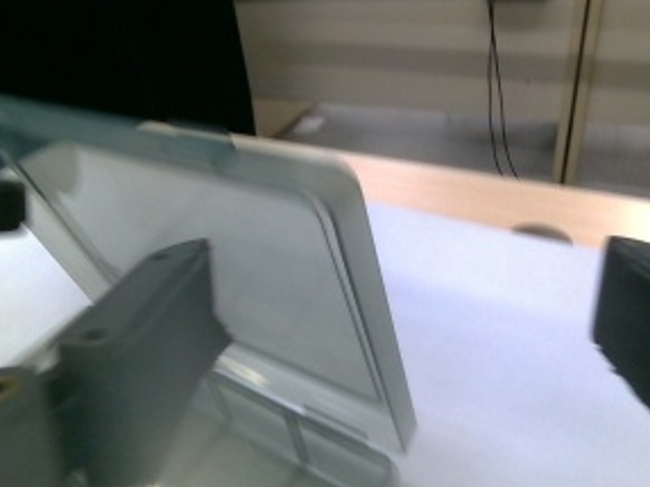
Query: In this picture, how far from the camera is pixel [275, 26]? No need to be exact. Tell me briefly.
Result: Along the camera's viewing axis, pixel [275, 26] is 1.61 meters out.
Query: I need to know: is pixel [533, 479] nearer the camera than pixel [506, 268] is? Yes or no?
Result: Yes.
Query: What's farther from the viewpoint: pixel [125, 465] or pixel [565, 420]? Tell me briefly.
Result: Of the pair pixel [125, 465] and pixel [565, 420], the one farther out is pixel [565, 420].
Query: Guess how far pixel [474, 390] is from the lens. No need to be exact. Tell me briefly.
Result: The distance from the camera to pixel [474, 390] is 0.24 meters.
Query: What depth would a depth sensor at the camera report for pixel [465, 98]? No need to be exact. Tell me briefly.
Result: The estimated depth of pixel [465, 98] from the camera is 1.46 meters.
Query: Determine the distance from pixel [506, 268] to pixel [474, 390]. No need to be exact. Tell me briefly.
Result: In the real scene, pixel [506, 268] and pixel [474, 390] are separated by 0.10 meters, point to point.
